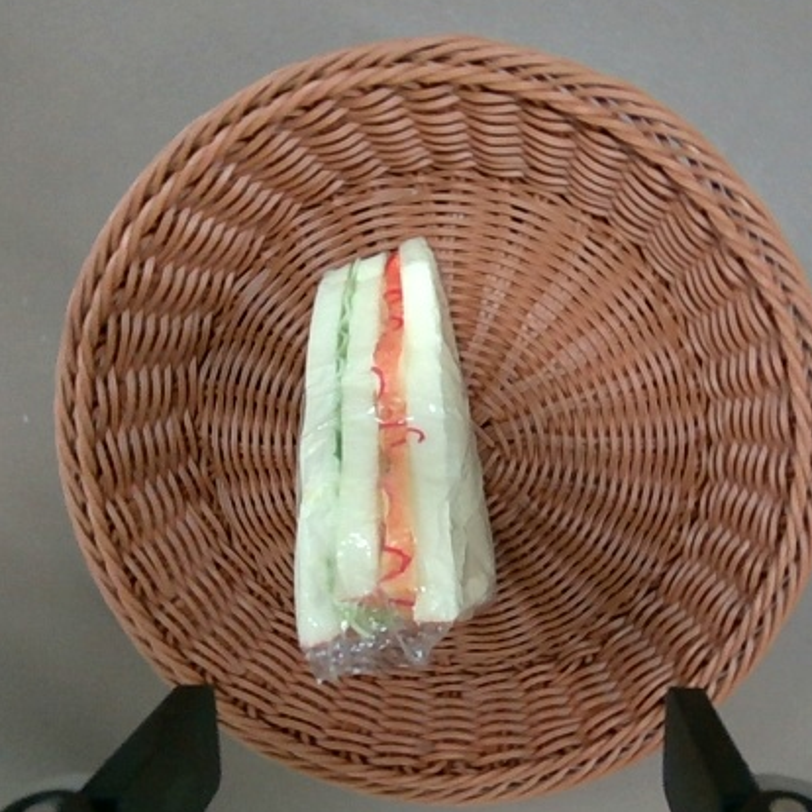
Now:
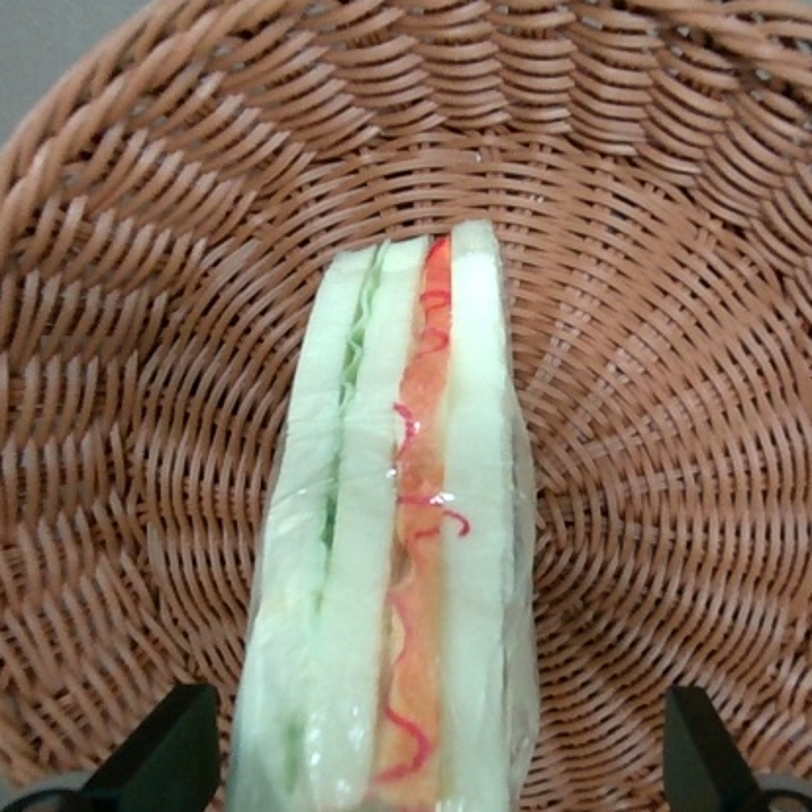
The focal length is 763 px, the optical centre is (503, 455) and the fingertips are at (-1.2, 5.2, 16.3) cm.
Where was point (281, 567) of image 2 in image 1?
[311, 472]
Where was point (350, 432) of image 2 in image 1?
[345, 388]
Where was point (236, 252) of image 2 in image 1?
[255, 278]
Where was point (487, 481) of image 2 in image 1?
[433, 407]
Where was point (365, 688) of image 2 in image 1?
[369, 529]
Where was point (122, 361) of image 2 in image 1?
[186, 365]
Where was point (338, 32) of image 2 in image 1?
[306, 127]
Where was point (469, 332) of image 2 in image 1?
[415, 315]
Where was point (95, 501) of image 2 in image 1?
[179, 466]
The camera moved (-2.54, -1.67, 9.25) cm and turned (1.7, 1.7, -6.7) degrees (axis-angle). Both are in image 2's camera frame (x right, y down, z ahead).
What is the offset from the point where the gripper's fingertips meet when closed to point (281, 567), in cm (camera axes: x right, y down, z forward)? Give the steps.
In image 1: (311, 472)
Lens distortion: small
Corrected for the turn = (311, 472) rotated by (-1.7, -1.7, 6.7) degrees = (285, 471)
Parallax in y = 471 - 567 = -96 px
Pixels from centre = 471 - 455 = 16 px
Depth = (focal length · move down - pixels from centre · move ahead) / parallax = (763 · (-1.67) - 16 · 9.25) / (-96) = (-1274.21 - 148) / (-96) = -1422.21 / (-96) = 14.8 cm
Right of the camera = (x - centre x) · depth / focal length = (281 - 503) · 14.8 / 763 = -4.3 cm
Down from the camera = (y - centre y) · depth / focal length = (567 - 455) · 14.8 / 763 = 2.2 cm
Offset = (right, down, depth) - fingertips = (-4.3, 2.2, 14.8) - (-1.2, 5.2, 16.3) = (-3.1, -3.0, -1.5) cm
Between the fingers? no
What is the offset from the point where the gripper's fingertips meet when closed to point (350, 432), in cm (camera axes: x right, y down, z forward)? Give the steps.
In image 1: (345, 388)
Lens distortion: small
Corrected for the turn = (345, 388) rotated by (-1.7, -1.7, 6.7) degrees = (329, 391)
Parallax in y = 391 - 432 = -41 px
Pixels from centre = 391 - 455 = -64 px
Depth = (focal length · move down - pixels from centre · move ahead) / parallax = (763 · (-1.67) - (-64) · 9.25) / (-41) = (-1274.21 - (-592)) / (-41) = -682.21 / (-41) = 16.6 cm
Right of the camera = (x - centre x) · depth / focal length = (350 - 503) · 16.6 / 763 = -3.3 cm
Down from the camera = (y - centre y) · depth / focal length = (432 - 455) · 16.6 / 763 = -0.5 cm
Offset = (right, down, depth) - fingertips = (-3.3, -0.5, 16.6) - (-1.2, 5.2, 16.3) = (-2.1, -5.7, 0.3) cm
Between the fingers? no
